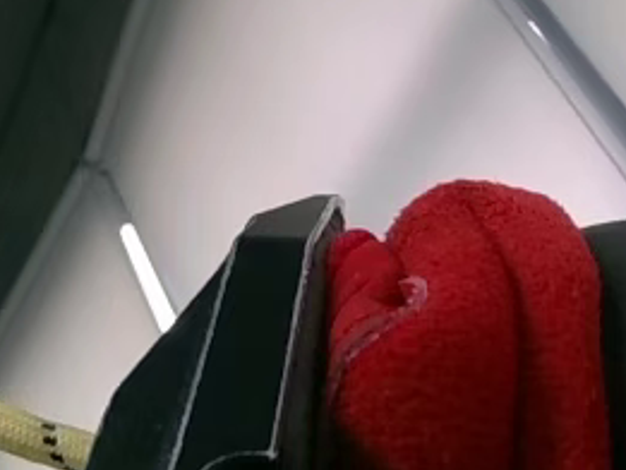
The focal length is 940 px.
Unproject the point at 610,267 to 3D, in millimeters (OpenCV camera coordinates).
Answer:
(26, 3, 81)

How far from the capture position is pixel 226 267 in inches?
3.16

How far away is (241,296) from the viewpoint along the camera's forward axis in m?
0.07

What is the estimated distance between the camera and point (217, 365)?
0.07m

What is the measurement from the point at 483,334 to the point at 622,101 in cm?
91.2

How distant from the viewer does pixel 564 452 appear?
0.228ft

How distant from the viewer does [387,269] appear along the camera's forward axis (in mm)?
80

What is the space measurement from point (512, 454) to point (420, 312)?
0.041 feet

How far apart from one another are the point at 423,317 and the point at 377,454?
11 mm

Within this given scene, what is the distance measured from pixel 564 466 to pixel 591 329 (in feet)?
0.04

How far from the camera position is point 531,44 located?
3.187 feet

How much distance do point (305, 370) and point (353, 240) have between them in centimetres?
1.9

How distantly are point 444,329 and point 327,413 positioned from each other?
11 mm

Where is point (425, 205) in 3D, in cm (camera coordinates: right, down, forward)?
(1.1, -0.3, 8.9)

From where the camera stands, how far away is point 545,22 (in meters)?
0.97

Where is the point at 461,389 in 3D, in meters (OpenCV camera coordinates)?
(0.011, 0.011, 0.068)

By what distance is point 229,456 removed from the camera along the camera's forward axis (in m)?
0.06

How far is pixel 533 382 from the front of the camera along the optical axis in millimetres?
72
